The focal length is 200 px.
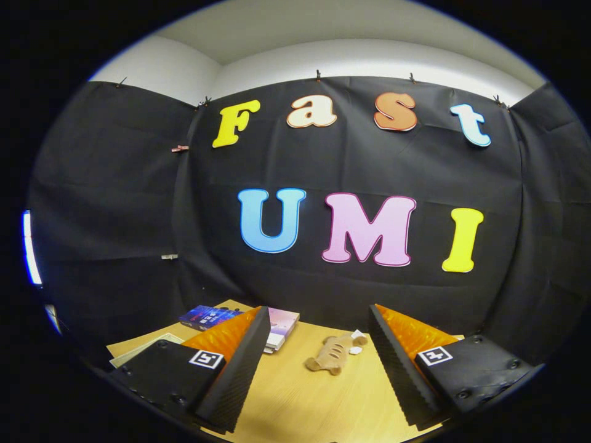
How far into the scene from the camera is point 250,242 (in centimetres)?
95.0

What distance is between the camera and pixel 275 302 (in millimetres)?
913

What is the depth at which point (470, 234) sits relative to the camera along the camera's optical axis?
579 mm

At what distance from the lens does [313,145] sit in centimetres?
82.6

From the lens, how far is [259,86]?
1.012 meters

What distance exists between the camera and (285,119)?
88.3 cm

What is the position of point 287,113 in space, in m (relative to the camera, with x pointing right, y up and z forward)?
(-0.060, 0.621, 0.881)

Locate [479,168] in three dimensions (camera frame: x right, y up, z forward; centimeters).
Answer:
(74.7, 27.2, 54.5)

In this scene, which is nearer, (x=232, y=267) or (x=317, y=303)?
(x=317, y=303)

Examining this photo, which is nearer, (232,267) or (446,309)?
(446,309)

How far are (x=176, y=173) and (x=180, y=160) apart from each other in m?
0.118

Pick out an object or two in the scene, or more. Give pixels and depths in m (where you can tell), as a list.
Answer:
- small tan plush toy [330,357]: 0.467 m
- light wooden bench [302,407]
- black cloth wall [106,203]

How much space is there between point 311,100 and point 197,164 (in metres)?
0.805

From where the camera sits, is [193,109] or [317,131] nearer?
[317,131]

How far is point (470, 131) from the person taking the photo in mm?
541

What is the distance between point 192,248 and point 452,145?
1.485m

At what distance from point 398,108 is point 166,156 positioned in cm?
137.5

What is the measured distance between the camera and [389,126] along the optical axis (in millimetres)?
694
